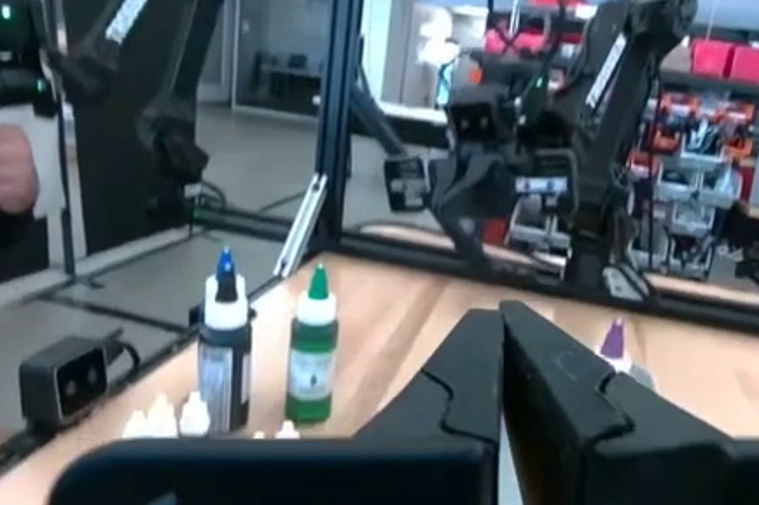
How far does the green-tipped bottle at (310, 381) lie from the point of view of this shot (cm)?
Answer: 41.4 cm
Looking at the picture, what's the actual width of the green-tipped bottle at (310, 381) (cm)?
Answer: 3.1 cm
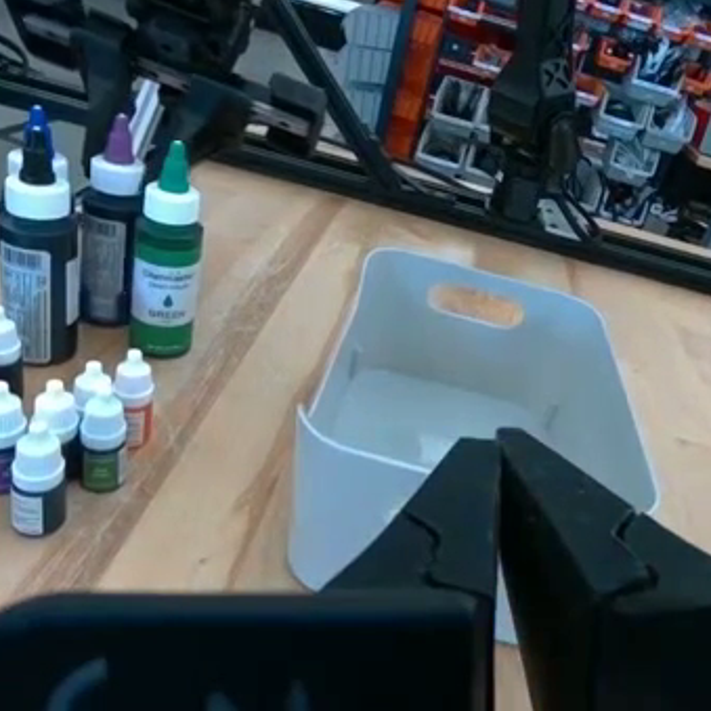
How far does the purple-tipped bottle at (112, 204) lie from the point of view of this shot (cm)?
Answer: 36.4 cm
